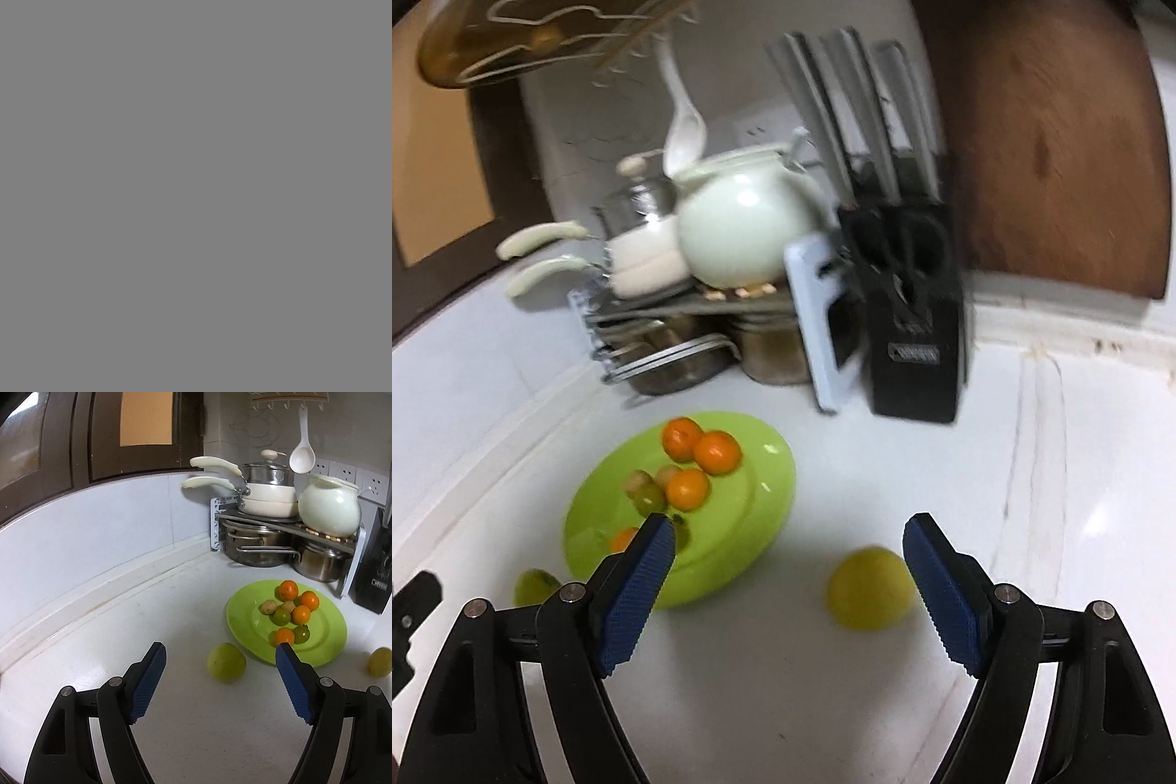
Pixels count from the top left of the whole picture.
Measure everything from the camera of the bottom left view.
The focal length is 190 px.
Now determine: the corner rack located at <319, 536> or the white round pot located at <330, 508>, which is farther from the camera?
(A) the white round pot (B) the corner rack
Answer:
B
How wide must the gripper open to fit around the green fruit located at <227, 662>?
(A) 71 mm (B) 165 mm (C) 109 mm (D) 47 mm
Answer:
D
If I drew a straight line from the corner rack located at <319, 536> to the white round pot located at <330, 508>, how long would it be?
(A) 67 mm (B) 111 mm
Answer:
A
